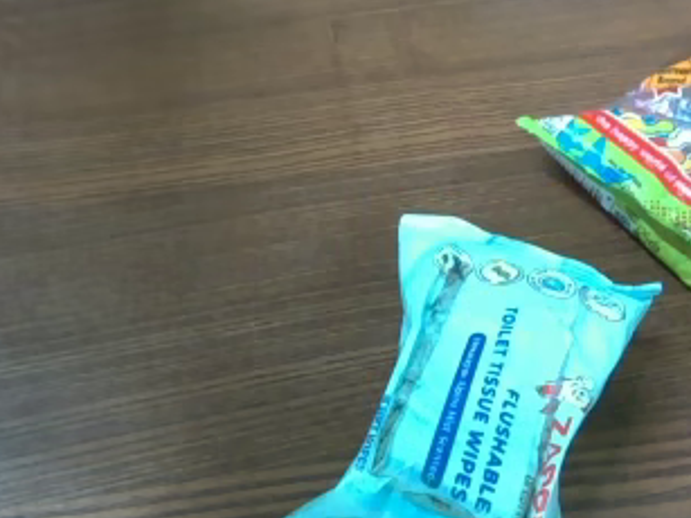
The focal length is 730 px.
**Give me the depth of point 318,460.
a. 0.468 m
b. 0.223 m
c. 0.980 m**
b.

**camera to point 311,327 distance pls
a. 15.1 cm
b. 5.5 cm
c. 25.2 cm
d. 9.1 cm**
c.

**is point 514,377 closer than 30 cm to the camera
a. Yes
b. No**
a.

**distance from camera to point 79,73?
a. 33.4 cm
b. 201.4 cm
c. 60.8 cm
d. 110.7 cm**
a.

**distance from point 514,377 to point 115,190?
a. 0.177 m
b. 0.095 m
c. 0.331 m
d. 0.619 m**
a.

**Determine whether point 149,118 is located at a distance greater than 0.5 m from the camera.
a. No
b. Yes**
a.

